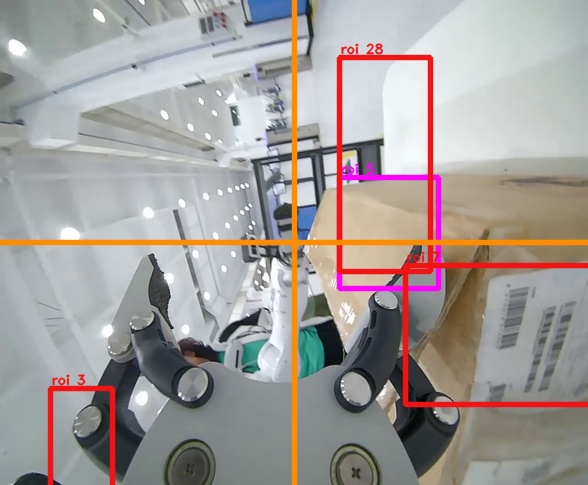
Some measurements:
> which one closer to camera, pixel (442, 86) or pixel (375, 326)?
It looks like pixel (375, 326) is nearer.
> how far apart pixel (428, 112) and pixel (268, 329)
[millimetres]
Roughly 990mm in a straight line.
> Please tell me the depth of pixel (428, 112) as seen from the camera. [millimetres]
Maybe 312mm.
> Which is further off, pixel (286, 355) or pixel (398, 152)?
Pixel (286, 355) is further.
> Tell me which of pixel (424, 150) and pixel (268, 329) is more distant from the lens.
My answer is pixel (268, 329).
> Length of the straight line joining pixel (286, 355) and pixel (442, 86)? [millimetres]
About 706mm.
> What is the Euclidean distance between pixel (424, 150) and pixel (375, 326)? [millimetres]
roughly 367mm
